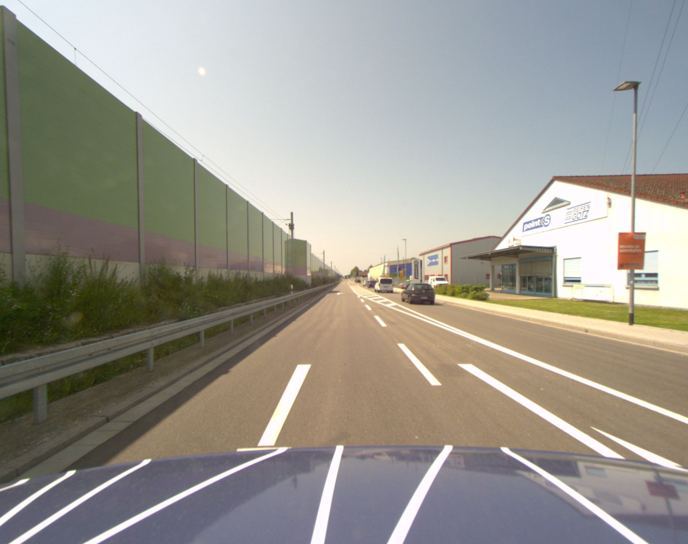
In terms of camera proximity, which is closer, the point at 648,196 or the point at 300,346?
the point at 300,346

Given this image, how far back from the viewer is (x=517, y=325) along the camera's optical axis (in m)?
12.1

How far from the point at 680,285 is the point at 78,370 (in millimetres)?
21515

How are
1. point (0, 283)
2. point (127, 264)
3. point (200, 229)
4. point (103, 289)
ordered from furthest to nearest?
point (200, 229) → point (127, 264) → point (103, 289) → point (0, 283)

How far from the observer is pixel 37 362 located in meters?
4.91

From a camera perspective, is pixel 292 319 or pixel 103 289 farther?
pixel 292 319

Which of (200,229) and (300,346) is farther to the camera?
(200,229)

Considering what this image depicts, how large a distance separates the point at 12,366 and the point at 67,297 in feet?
7.86

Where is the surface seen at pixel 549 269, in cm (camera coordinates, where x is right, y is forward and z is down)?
(1516, 2393, -14)

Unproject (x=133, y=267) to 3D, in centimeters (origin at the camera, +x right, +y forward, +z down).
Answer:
(-627, 950, -11)

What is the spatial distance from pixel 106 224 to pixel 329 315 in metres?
9.40

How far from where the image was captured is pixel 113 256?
8.74m

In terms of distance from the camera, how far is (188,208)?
13.1 m

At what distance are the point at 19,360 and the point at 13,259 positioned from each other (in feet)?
7.58

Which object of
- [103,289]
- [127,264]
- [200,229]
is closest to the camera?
[103,289]

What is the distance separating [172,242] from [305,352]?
738 cm

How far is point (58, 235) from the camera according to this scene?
705 cm

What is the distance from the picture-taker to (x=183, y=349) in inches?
311

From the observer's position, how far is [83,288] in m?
7.18

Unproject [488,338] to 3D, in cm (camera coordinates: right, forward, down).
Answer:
(423, 939, 196)

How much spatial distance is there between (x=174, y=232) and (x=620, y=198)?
73.9 ft

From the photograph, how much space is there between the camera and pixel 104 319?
645 centimetres

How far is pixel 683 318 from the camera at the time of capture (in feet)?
39.6
